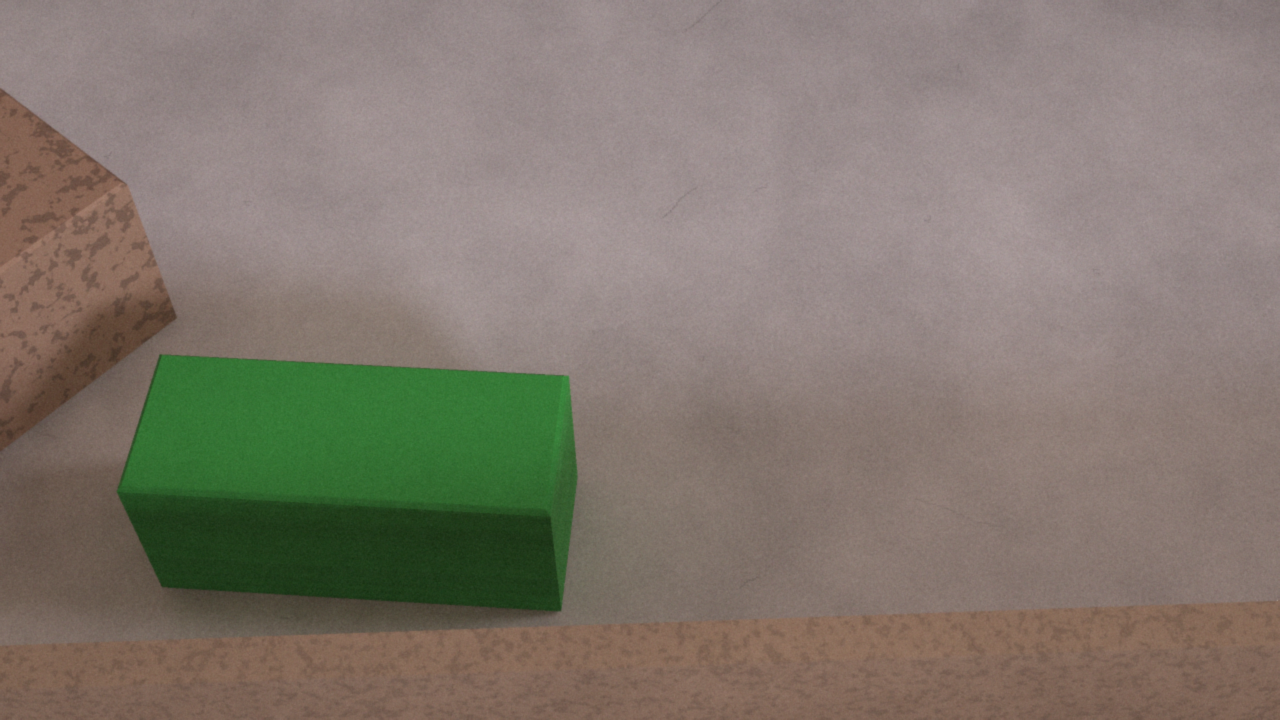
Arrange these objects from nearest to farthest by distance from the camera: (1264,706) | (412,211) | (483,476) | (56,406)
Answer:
(1264,706) → (483,476) → (56,406) → (412,211)

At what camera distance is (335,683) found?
0.265 m

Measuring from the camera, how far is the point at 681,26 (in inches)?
18.21

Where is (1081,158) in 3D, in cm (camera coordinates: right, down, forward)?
(11.0, -5.0, 43.0)

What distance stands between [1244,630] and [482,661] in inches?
4.62

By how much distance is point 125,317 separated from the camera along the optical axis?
39.0cm

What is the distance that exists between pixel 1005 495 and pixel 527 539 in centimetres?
10.7

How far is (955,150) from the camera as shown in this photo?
1.420 feet

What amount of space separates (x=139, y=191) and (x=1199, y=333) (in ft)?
0.845

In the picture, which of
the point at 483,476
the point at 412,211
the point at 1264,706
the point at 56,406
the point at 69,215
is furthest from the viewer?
the point at 412,211

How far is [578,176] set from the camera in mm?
430

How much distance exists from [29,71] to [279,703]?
0.822 ft

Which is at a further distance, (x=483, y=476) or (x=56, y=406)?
(x=56, y=406)

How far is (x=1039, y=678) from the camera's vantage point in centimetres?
27.1

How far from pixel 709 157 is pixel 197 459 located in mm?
159

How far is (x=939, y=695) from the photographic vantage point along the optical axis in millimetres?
275

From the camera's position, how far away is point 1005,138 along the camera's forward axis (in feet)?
1.427

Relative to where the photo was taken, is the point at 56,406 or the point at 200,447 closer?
the point at 200,447

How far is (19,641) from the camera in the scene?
0.354 meters

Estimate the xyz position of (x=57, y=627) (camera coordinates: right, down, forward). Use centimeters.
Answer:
(-12.0, 5.5, 35.5)

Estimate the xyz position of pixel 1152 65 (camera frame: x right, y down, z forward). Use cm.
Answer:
(13.4, -7.7, 45.0)

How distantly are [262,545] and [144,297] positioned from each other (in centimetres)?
8.0
